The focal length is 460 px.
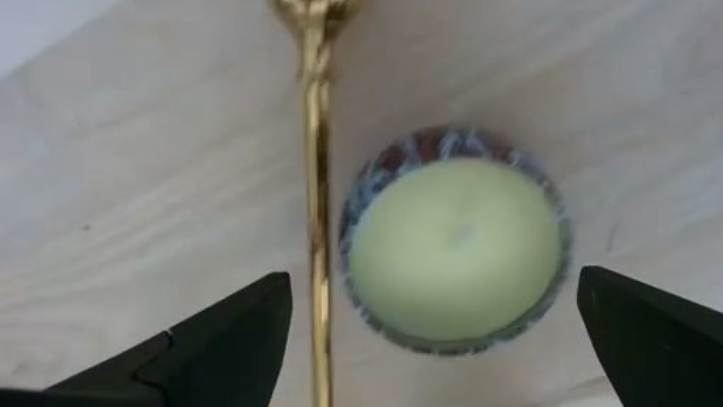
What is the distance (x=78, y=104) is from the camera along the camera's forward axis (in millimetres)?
143

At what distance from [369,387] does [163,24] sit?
0.142m

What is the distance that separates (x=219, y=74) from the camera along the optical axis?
0.449ft

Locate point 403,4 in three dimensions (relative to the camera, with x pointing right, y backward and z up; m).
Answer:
(0.012, -0.126, 0.055)

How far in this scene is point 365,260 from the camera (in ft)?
0.384

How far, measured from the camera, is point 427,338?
125 millimetres

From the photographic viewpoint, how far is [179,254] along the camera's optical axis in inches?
6.32

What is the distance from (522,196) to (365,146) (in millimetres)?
52

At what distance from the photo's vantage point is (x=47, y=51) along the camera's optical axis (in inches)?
5.45

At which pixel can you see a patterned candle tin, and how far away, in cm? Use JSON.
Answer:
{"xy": [455, 251], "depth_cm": 11.7}

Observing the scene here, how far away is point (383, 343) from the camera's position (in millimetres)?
169

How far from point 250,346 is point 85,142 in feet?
0.334

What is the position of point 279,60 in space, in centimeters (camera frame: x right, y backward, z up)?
(-2.3, -13.4, 4.1)

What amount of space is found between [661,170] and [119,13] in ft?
0.552

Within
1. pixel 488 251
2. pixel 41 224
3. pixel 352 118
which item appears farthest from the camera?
pixel 41 224

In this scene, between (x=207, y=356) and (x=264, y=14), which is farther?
(x=264, y=14)

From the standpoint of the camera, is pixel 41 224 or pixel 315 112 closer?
pixel 315 112

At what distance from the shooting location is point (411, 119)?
0.452ft
